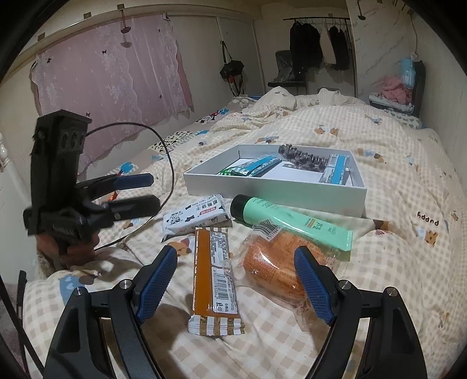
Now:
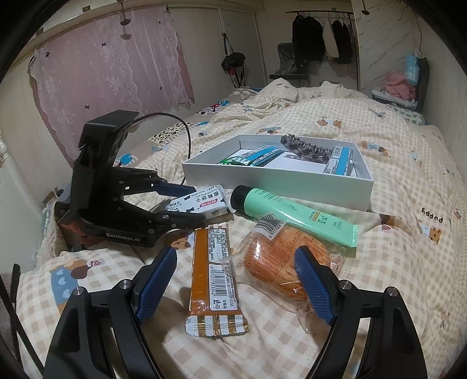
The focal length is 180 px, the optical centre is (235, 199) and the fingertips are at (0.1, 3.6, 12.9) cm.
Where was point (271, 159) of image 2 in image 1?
[269, 169]
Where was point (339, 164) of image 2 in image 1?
[335, 173]
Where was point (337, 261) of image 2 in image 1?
[332, 264]
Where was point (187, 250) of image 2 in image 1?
[189, 256]
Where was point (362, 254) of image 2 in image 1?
[356, 257]
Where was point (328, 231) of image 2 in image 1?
[323, 236]
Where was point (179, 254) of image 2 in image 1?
[181, 260]
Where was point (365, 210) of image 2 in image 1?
[359, 216]
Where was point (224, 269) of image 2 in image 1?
[225, 273]
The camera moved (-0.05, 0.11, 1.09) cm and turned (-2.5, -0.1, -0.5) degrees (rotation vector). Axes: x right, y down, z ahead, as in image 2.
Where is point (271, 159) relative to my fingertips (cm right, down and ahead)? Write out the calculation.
Same point in image 1: (269, 169)
Lens distortion: small
With the camera's turn undone = (269, 169) rotated by (2.5, 0.1, 0.5) degrees = (270, 161)
Shift in y = 161 - 159 = 2 px, too small to triangulate
Estimated depth ≈ 34.0 cm
Right of the camera ≈ 7.1 cm
Down from the camera ≈ -7.8 cm
From the fingertips = (right, down, depth) - fingertips = (7.1, -7.8, 34.0) - (0.1, 3.6, 12.9) = (7.0, -11.4, 21.1) cm
Between the fingers? no
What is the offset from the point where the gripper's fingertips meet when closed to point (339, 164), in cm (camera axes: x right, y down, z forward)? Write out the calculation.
Same point in image 1: (335, 173)
Lens distortion: too large to triangulate
Estimated depth ≈ 23.2 cm
Right of the camera ≈ 15.5 cm
Down from the camera ≈ -5.2 cm
From the fingertips = (right, down, depth) - fingertips = (15.5, -5.2, 23.2) - (0.1, 3.6, 12.9) = (15.4, -8.8, 10.3) cm
Between the fingers? no
